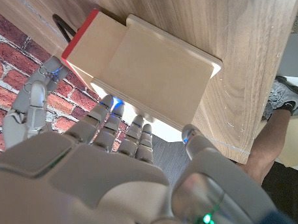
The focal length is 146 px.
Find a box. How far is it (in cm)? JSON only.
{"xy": [150, 64], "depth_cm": 19.9}
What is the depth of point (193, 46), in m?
0.20
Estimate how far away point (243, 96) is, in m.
0.25
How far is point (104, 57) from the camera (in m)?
0.21
